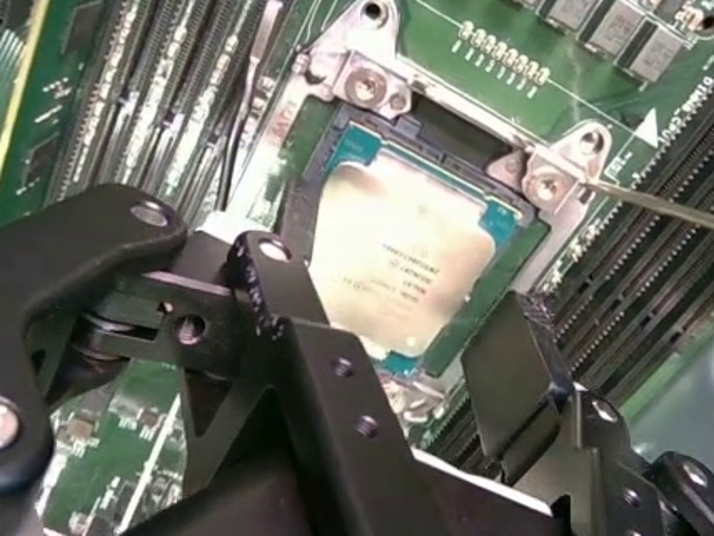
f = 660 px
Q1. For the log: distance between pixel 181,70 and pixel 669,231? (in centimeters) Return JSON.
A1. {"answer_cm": 11.7}

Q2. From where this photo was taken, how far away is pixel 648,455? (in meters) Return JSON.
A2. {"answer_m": 0.179}

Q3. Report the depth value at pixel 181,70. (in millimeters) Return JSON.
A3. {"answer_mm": 143}

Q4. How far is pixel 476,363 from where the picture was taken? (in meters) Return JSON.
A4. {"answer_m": 0.148}

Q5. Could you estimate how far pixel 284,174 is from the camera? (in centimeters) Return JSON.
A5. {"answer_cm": 15.4}

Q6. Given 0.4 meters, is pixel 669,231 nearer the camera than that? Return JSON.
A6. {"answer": true}

